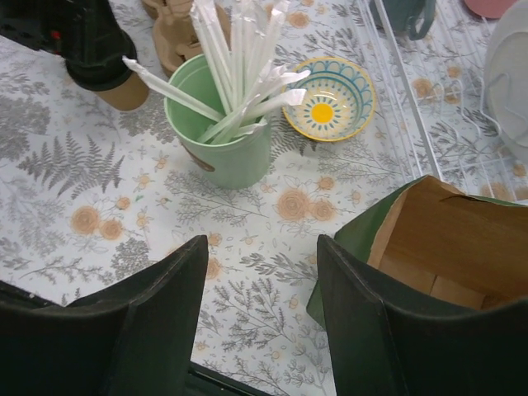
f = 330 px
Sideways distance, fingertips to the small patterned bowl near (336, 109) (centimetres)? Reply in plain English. 10.3 cm to the right to line up with the small patterned bowl.
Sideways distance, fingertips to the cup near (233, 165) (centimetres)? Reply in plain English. 3.3 cm to the left to line up with the cup near (233, 165).
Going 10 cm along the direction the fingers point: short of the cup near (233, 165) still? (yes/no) yes
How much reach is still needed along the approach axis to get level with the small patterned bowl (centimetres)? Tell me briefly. 32.1 cm.
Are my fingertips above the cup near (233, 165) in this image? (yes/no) No.
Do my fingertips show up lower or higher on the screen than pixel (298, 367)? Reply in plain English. The fingertips are higher in the image.
